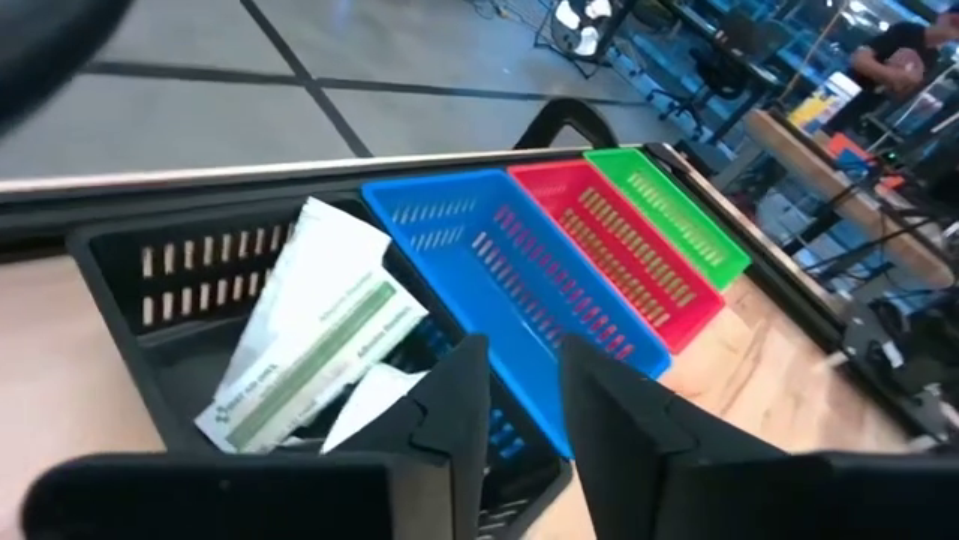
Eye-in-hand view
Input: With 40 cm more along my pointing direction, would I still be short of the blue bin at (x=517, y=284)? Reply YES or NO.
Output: NO
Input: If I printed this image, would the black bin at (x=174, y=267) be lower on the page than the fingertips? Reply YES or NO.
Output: NO
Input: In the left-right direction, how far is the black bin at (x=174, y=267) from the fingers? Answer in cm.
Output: left by 12 cm
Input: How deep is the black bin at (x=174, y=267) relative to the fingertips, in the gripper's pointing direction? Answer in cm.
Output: 7 cm
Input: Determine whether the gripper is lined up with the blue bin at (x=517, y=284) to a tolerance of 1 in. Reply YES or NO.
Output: NO
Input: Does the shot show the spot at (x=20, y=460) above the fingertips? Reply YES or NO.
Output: NO
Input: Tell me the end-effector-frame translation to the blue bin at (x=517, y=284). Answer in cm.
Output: right by 1 cm, down by 6 cm and forward by 19 cm
